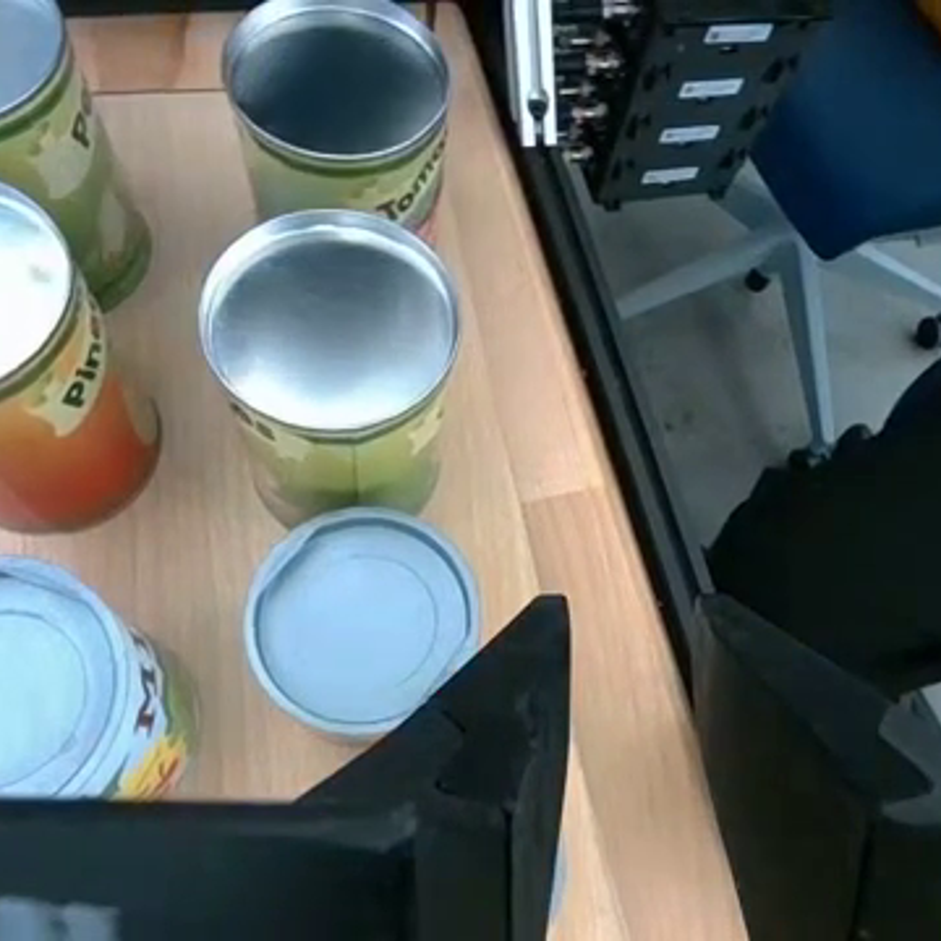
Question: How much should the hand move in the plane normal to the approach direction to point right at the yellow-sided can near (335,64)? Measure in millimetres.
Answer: 75 millimetres left / 87 millimetres up

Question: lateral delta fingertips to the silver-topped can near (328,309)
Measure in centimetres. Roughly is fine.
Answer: 7 centimetres left

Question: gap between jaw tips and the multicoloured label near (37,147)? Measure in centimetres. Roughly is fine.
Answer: 23 centimetres

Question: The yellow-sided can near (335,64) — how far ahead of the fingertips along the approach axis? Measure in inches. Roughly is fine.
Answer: 7 inches

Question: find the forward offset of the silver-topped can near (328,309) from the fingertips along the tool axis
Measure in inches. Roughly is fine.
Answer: 5 inches

